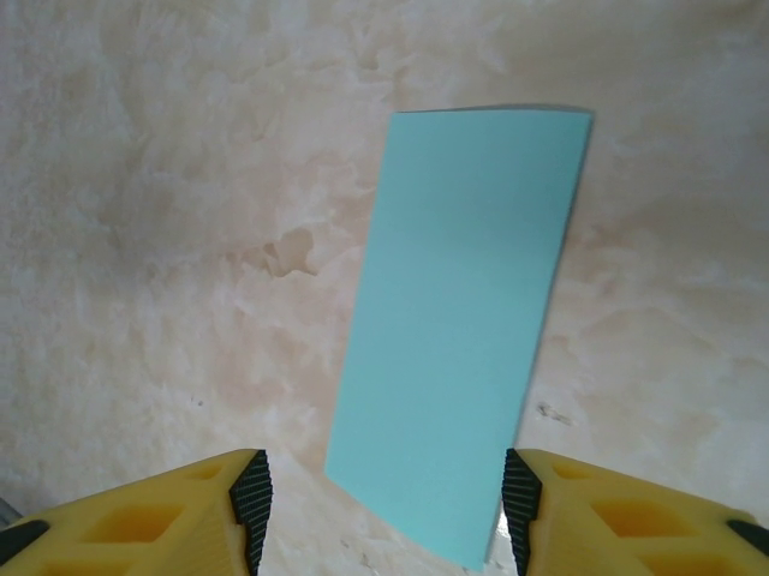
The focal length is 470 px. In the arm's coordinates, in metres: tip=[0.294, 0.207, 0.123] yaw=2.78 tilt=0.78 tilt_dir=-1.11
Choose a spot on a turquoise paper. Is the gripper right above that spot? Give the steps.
Turquoise paper: at (478, 183)
Where the gripper would land: (556, 393)
Offset right in the image ≈ -0.030 m
Offset up in the image ≈ 0.088 m
Image right, in the arm's axes = (cos(yaw), sin(yaw)) = (cos(2.78), sin(2.78)) = (-0.935, 0.354)
Image up, in the arm's axes = (-sin(yaw), cos(yaw)) = (-0.354, -0.935)
Move = offset right × image right + offset up × image up = -0.030 × (-0.935, 0.354) + 0.088 × (-0.354, -0.935) = (-0.003, -0.093) m
Goal = tip + move = (0.294, 0.207) + (-0.003, -0.093) = (0.291, 0.114) m
Length of the move = √((-0.003)² + (-0.093)²) = 0.093 m
Lined up (within 0.02 m)? 0.093 ≥ 0.02, so no
